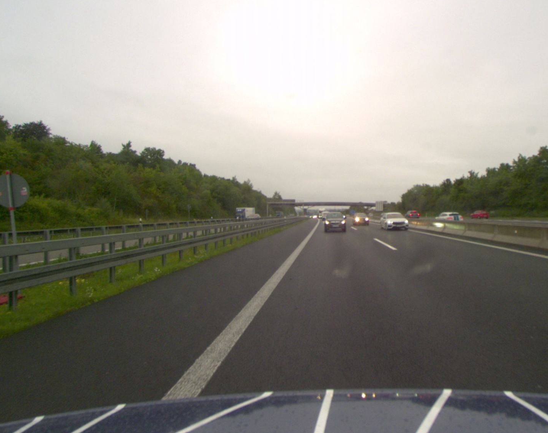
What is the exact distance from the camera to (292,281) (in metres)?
8.61

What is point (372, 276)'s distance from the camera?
28.4ft

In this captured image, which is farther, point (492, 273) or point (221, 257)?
point (221, 257)

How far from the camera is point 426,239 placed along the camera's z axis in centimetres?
1823

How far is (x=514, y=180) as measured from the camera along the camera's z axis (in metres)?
56.4

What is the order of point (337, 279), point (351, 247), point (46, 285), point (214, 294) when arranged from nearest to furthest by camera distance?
1. point (46, 285)
2. point (214, 294)
3. point (337, 279)
4. point (351, 247)

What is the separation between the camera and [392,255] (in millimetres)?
12286

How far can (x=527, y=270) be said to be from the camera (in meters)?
7.96

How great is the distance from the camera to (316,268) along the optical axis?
10.4m

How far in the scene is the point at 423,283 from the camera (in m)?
7.53

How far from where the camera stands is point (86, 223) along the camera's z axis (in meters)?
33.3

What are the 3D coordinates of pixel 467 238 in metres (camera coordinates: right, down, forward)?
(10.50, 1.17, 17.15)

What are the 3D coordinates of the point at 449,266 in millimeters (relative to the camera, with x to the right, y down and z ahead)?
(5236, 1465, 9504)

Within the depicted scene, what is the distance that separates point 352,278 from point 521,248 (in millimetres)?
8322

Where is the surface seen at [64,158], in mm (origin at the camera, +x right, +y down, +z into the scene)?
(-34137, -9781, 65873)

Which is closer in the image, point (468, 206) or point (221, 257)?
point (221, 257)

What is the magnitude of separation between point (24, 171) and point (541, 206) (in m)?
80.3

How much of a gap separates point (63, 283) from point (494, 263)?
413 inches

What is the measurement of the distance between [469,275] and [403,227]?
20.1 m

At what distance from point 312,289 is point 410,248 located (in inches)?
335

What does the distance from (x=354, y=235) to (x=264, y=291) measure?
666 inches

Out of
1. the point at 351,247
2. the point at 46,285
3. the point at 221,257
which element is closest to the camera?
the point at 46,285

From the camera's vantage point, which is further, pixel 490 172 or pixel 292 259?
pixel 490 172
